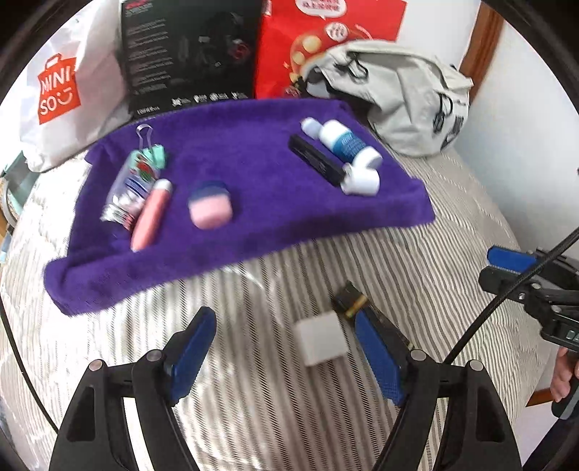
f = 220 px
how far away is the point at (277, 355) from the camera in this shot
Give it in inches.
About 5.6 inches
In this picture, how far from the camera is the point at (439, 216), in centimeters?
About 23.9 centimeters
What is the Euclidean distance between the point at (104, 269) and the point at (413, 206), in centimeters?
About 27.2 centimeters
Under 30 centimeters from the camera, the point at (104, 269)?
Yes
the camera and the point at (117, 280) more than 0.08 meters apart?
Yes
